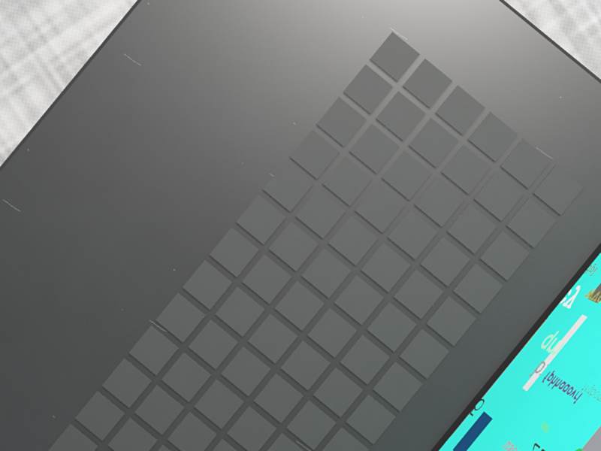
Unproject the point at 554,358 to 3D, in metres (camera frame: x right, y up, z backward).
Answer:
(0.107, -0.056, -0.564)

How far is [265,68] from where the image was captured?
1.992 ft

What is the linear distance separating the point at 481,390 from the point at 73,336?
0.185 meters

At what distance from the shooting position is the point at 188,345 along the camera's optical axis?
606mm

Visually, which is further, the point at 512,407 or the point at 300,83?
the point at 300,83

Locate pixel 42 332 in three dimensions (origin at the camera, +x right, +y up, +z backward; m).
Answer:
(-0.116, -0.048, -0.606)

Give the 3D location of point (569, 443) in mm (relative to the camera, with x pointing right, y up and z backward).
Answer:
(101, -82, -505)

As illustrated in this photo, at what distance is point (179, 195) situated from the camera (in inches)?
23.88

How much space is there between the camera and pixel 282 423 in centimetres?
60.5

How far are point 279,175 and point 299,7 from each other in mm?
76

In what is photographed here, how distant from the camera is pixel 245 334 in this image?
0.606m

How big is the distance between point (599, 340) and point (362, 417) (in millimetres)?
118

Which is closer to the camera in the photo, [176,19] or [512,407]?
[512,407]

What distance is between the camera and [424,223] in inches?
23.83

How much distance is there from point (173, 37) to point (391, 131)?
0.352ft

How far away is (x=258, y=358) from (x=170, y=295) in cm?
4.9

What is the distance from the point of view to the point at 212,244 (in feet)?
1.989

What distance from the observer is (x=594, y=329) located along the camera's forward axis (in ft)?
1.810

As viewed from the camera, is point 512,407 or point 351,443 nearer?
point 512,407

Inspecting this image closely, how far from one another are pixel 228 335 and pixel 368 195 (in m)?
0.089

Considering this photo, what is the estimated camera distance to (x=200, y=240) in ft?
1.989
